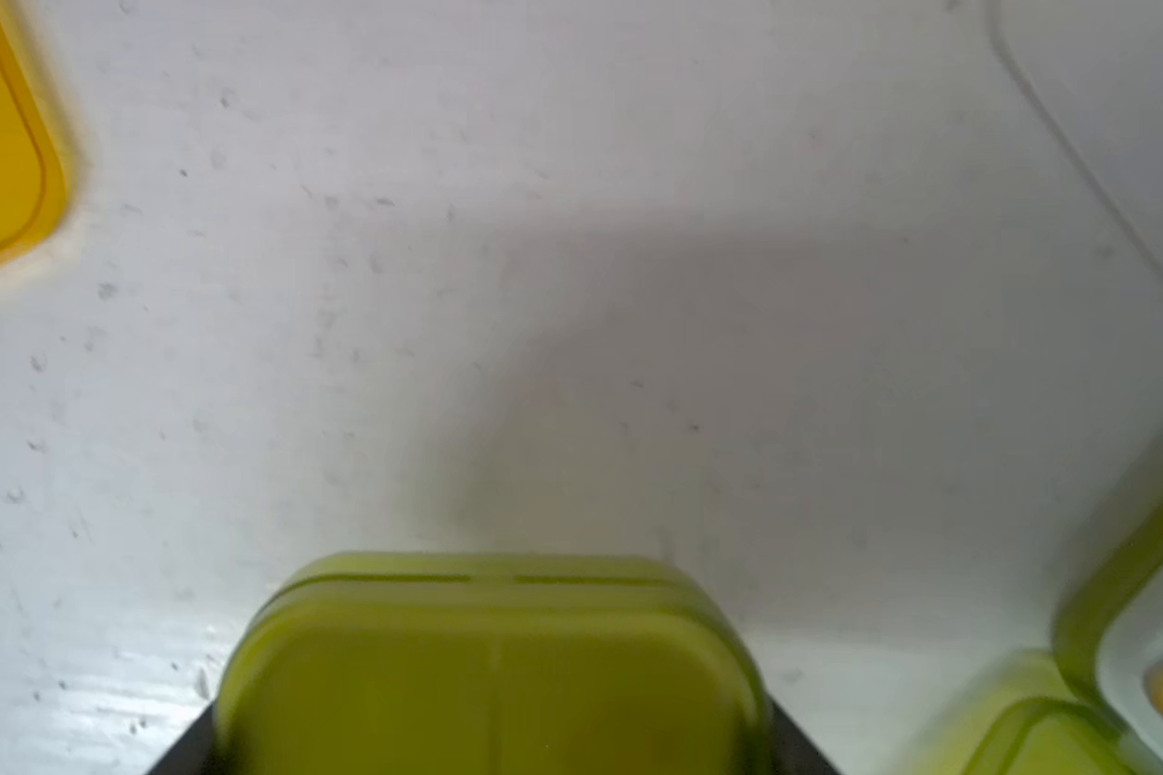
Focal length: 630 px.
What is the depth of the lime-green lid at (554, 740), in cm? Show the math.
Physical size ≈ 6.7 cm
Endpoints: (220, 739), (766, 742)
Apparent size = √((766 - 220)² + (742 - 739)²) = 546 px
Distance from the camera = focal length · physical size / apparent size = 630 · 6.7 / 546 = 7.7 cm
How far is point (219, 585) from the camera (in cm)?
14.3
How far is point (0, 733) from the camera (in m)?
0.143
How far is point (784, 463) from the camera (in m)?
0.144
